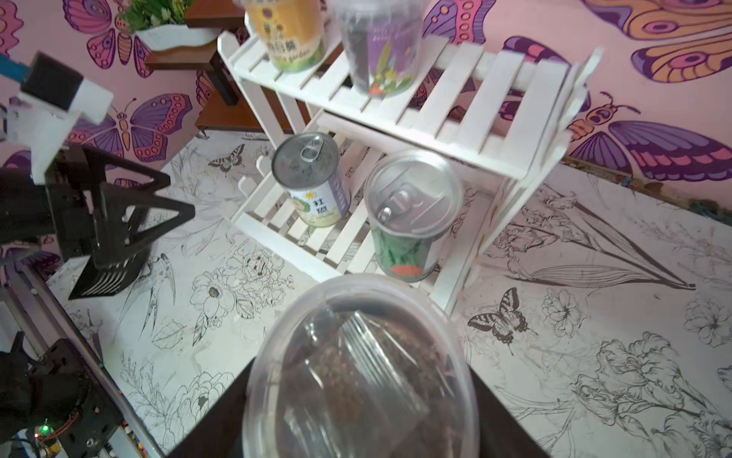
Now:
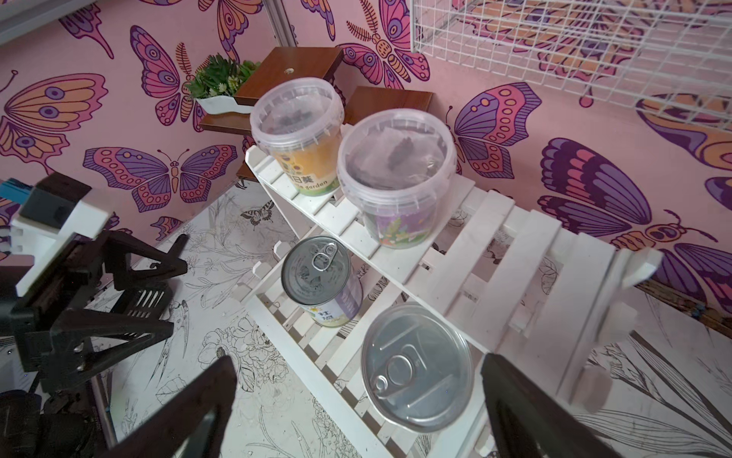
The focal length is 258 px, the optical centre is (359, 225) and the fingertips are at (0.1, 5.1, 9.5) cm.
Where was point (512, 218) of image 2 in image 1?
[483, 61]
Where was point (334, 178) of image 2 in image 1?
[317, 46]
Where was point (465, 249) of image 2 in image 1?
[446, 87]
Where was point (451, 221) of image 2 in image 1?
[430, 73]
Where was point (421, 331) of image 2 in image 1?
[412, 171]
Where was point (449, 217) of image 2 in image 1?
[429, 68]
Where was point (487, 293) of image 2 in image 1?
[469, 113]
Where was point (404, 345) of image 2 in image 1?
[400, 184]
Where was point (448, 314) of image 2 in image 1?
[438, 135]
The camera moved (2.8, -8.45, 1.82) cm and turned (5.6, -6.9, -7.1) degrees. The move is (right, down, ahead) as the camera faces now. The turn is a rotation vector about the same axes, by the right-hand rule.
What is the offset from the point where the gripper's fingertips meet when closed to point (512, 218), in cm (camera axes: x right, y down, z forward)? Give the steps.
Match in image 1: (483, 61)
Lens distortion: small, but non-square pixels can throw off triangulation
Estimated depth ≈ 18.7 cm
Right of the camera ≈ 11.2 cm
Down from the camera ≈ -0.4 cm
From the fingertips = (right, down, depth) - fingertips = (11.2, -0.4, 18.7) - (0.1, 5.1, 9.5) = (11.1, -5.5, 9.2) cm
If I closed now, would that point be between the fingertips? no
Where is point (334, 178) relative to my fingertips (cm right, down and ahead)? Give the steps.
Match in image 1: (317, 46)
Lens distortion: small, but non-square pixels can throw off triangulation
Estimated depth ≈ 22.0 cm
Right of the camera ≈ -2.1 cm
Down from the camera ≈ -3.7 cm
From the fingertips = (right, down, depth) - fingertips = (-2.1, -3.7, 22.0) - (0.1, 5.1, 9.5) = (-2.2, -8.8, 12.5) cm
If I closed now, would that point be between the fingertips? no
